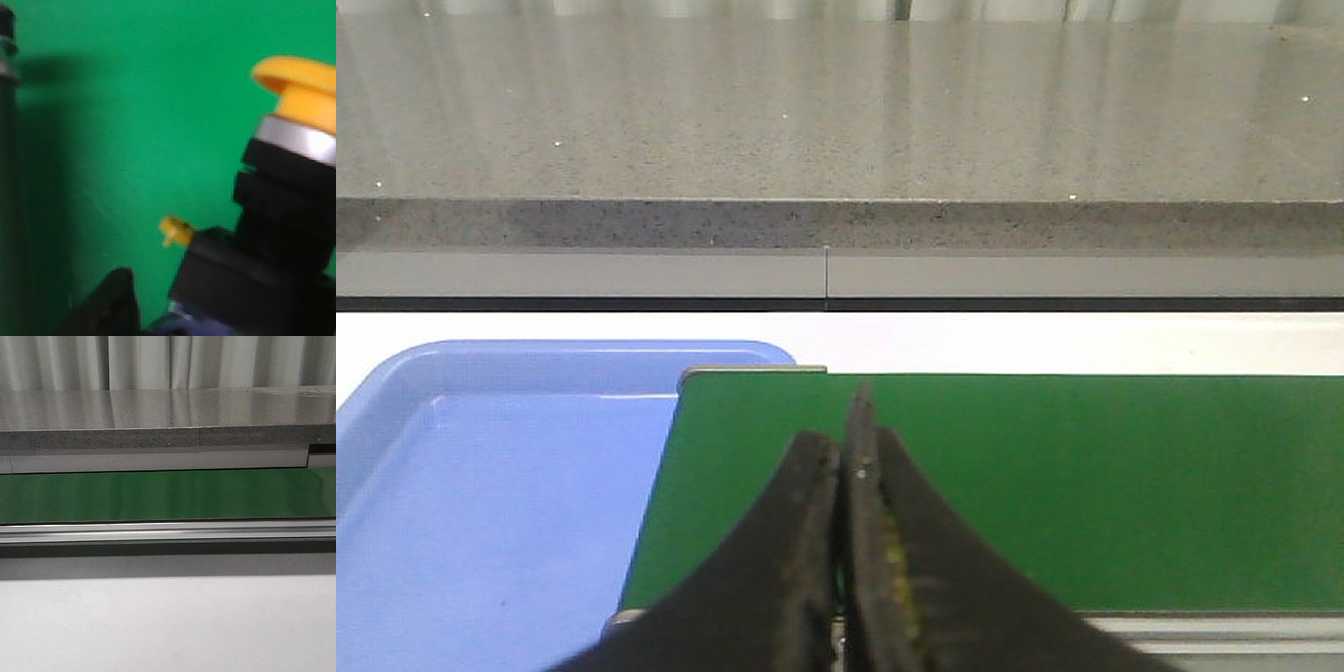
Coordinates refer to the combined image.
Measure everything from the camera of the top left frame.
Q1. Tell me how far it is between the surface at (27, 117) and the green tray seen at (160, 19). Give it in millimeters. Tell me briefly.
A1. Going straight from the surface at (27, 117) to the green tray seen at (160, 19) covers 78 millimeters.

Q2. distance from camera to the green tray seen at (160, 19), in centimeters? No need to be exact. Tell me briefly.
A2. The green tray seen at (160, 19) is at a depth of 27 centimeters.

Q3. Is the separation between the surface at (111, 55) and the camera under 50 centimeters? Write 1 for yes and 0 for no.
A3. 1

